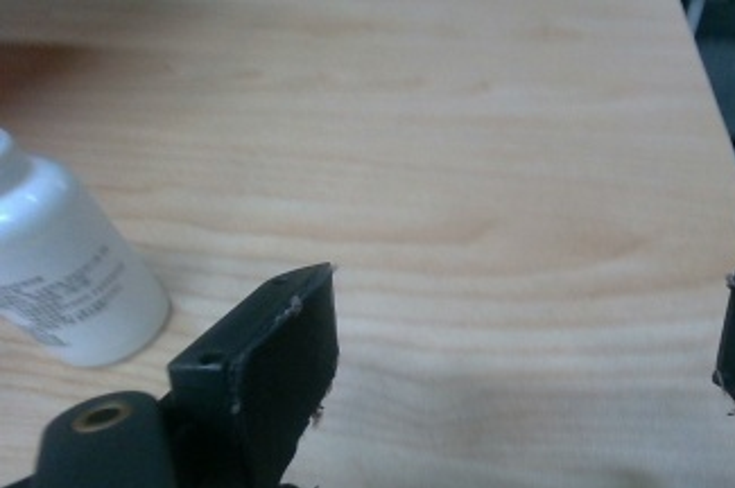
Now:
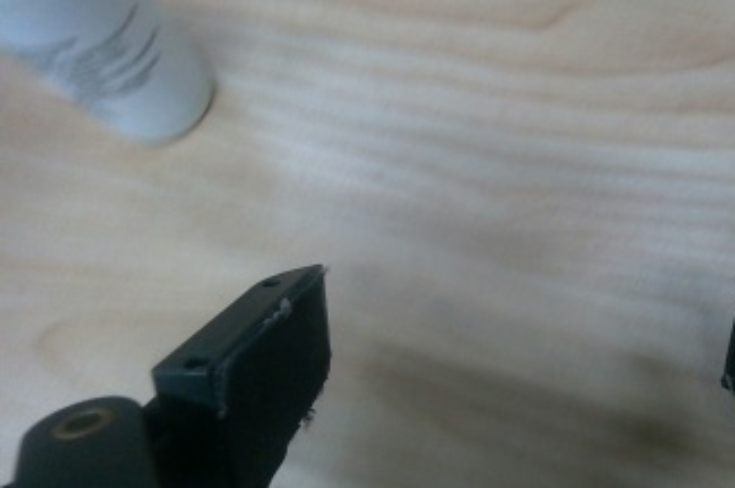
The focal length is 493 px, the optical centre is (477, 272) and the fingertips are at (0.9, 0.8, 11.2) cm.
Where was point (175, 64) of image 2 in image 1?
[135, 294]
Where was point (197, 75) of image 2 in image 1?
[156, 304]
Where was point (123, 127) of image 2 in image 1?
[70, 355]
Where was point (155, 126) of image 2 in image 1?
[103, 352]
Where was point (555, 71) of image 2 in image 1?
[482, 274]
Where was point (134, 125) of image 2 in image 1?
[82, 352]
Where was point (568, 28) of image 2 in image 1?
[491, 240]
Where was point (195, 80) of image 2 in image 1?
[152, 308]
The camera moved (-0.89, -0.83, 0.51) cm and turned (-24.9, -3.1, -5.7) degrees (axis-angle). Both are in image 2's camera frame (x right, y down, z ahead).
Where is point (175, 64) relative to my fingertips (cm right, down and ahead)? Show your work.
Match in image 1: (135, 294)
Lens distortion: small, but the point shifts too little to triangulate reliably
Depth ≈ 11.7 cm
Right of the camera = (x − centre x) × depth / focal length = (175 − 477) × 11.7 / 493 = -7.2 cm
Down from the camera = (y − centre y) × depth / focal length = (64 − 272) × 11.7 / 493 = -4.9 cm
Offset = (right, down, depth) − fingertips = (-7.2, -4.9, 11.7) − (0.9, 0.8, 11.2) = (-8.1, -5.7, 0.5) cm
Between the fingers? no
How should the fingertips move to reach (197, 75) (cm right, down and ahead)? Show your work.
Match in image 1: (156, 304)
Lens distortion: small, but the point shifts too little to triangulate reliably
Depth ≈ 12.6 cm
Right of the camera = (x − centre x) × depth / focal length = (197 − 477) × 12.6 / 493 = -7.2 cm
Down from the camera = (y − centre y) × depth / focal length = (75 − 272) × 12.6 / 493 = -5.0 cm
Offset = (right, down, depth) − fingertips = (-7.2, -5.0, 12.6) − (0.9, 0.8, 11.2) = (-8.1, -5.8, 1.4) cm
Between the fingers? no
